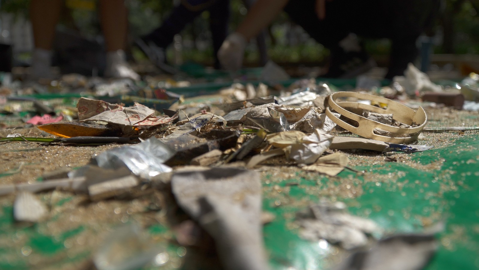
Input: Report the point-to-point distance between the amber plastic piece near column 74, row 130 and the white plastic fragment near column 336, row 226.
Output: 18.1 cm or so.
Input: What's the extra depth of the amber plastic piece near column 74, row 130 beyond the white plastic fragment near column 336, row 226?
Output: 10.4 cm farther.
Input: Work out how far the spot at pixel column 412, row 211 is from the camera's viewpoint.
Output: Close to 19.7 cm.
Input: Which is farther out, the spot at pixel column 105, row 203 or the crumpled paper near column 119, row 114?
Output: Farther: the crumpled paper near column 119, row 114
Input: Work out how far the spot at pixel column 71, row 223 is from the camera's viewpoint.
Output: Around 18.6 cm.
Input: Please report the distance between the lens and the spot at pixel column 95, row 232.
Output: It's about 18.1 cm away.
